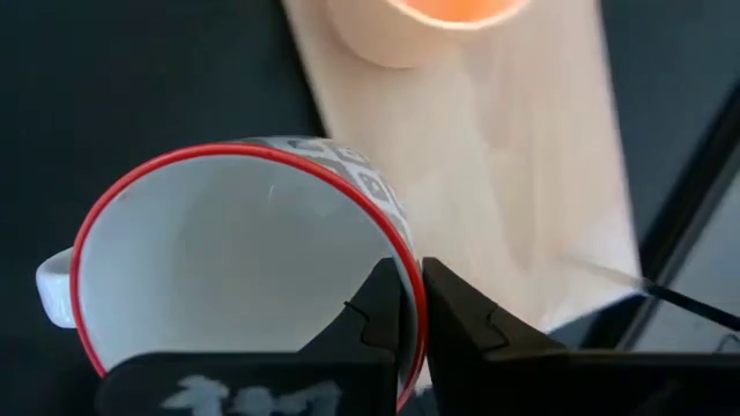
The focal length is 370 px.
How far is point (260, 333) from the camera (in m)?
0.130
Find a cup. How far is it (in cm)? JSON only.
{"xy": [237, 236], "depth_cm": 12.5}
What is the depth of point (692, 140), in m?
0.346
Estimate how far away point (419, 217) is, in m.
0.237
